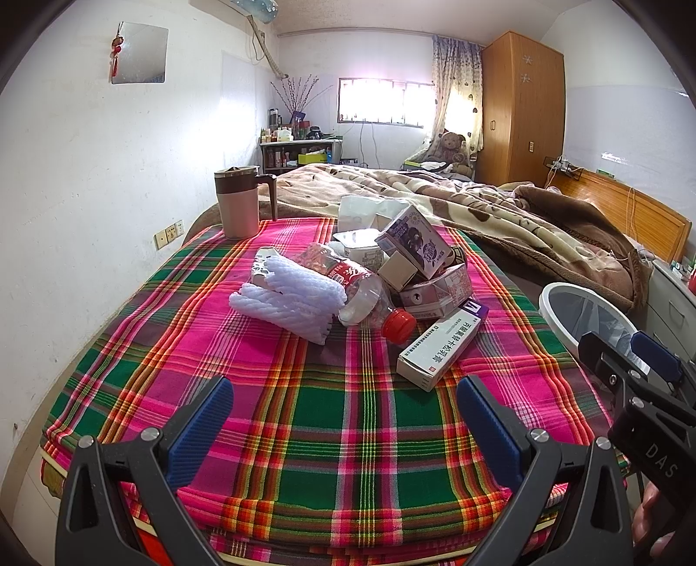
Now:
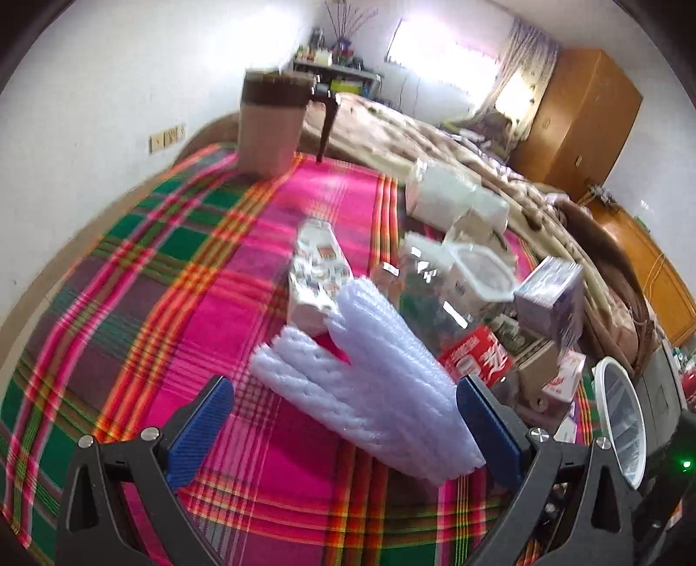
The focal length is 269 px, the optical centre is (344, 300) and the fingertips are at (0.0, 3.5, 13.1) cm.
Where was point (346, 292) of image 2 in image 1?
[270, 261]
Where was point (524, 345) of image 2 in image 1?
[384, 262]
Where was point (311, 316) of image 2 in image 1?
[259, 279]
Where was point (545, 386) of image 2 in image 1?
[418, 284]
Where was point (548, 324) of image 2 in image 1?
[392, 243]
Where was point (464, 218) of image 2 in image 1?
[374, 222]
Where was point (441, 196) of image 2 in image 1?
[355, 214]
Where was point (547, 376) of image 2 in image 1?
[407, 272]
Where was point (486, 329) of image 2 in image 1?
[347, 261]
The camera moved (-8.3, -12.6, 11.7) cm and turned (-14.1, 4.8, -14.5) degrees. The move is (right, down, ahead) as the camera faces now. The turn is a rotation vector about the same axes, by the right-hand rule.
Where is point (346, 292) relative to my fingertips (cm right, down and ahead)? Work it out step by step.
Match in image 1: (270, 261)
Lens distortion: small
Without the rotation = (270, 261) rotated by (14.1, -4.8, 14.5) degrees = (261, 165)
Shift in y = 165 - 292 = -127 px
Pixels from centre = 165 - 300 = -135 px
Depth = (focal length * move down - pixels from centre * move ahead) / shift = (269 * (-12.6) - (-135) * 11.7) / (-127) = (-3389.4 - (-1579.5)) / (-127) = -1809.9 / (-127) = 14.3 cm
Right of the camera = (x - centre x) * depth / focal length = (346 - 344) * 14.3 / 269 = 0.1 cm
Down from the camera = (y - centre y) * depth / focal length = (292 - 300) * 14.3 / 269 = -0.4 cm
Offset = (right, down, depth) - fingertips = (0.1, -0.4, 14.3) - (0.0, 3.5, 13.1) = (0.1, -3.9, 1.2) cm
Between the fingers? no
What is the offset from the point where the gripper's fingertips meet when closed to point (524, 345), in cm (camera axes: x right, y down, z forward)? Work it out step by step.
Match in image 1: (384, 262)
Lens distortion: too large to triangulate
Depth ≈ 14.5 cm
Right of the camera ≈ 11.8 cm
Down from the camera ≈ 2.9 cm
Offset = (right, down, depth) - fingertips = (11.8, 2.9, 14.5) - (0.0, 3.5, 13.1) = (11.8, -0.6, 1.4) cm
Between the fingers? no
